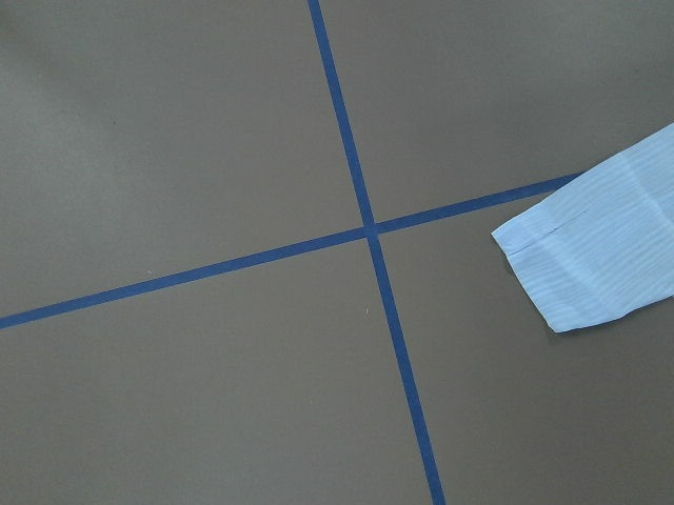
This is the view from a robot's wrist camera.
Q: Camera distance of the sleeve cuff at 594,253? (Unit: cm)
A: ~40.8 cm
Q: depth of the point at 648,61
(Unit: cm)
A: ~42.3 cm
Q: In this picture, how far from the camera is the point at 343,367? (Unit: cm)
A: ~41.9 cm
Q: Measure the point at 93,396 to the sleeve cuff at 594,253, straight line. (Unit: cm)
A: ~45.1 cm
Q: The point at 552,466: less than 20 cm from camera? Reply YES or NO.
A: NO
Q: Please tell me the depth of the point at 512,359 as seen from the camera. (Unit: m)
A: ~0.408 m
